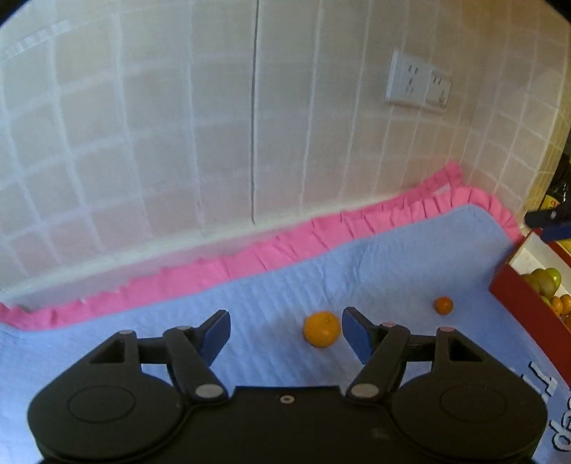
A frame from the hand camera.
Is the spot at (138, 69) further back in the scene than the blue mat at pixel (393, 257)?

No

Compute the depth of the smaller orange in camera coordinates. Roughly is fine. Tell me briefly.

12in.

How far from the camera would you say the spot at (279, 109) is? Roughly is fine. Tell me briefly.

The depth is 12in.

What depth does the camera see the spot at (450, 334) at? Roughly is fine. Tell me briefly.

Roughly 3in from the viewpoint.

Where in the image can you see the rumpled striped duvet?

There isn't a rumpled striped duvet in this view.

